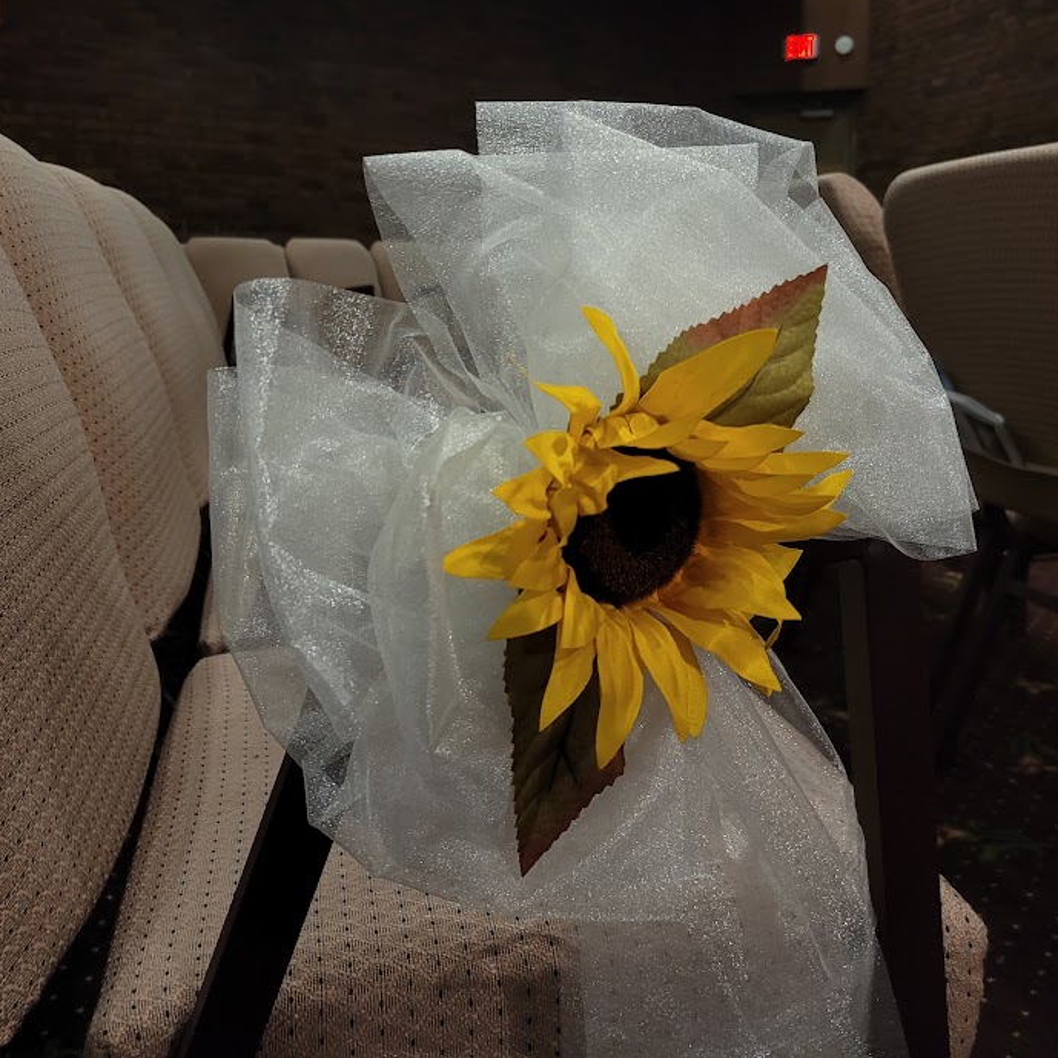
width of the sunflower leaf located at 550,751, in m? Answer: Approximately 0.043 meters.
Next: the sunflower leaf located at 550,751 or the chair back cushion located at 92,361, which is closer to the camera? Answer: The sunflower leaf.
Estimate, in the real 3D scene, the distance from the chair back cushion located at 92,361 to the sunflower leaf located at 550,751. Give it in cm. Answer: Approximately 57.5 centimeters.
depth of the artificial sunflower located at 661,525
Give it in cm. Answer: Approximately 46.1 centimeters.
